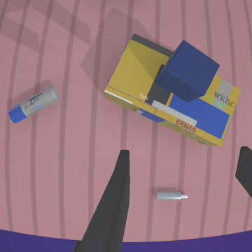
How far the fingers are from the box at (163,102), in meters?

Around 0.127 m to the box at (163,102).

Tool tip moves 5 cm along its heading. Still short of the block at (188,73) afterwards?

Yes.

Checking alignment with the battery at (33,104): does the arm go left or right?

Confirmed: left.

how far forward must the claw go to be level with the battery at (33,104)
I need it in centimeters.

Looks like 14.3 cm.

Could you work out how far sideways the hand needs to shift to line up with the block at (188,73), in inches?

0.7 in right.

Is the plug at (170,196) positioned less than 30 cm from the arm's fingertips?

Yes.

